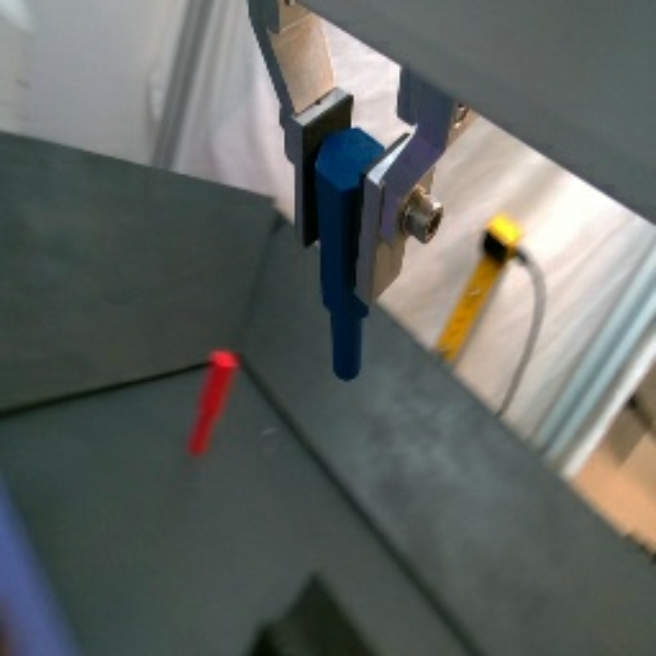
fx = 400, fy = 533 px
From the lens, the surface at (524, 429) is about 0.668 meters away.
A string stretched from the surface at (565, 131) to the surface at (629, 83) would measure 0.009 meters.
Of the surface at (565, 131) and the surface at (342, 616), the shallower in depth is the surface at (565, 131).
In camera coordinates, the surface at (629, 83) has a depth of 0.056 meters.
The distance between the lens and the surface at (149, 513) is 0.387 meters.
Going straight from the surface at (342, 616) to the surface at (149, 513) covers 0.197 meters.
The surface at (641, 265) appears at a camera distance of 0.581 meters.
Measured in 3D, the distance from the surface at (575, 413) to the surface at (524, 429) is 0.078 meters.
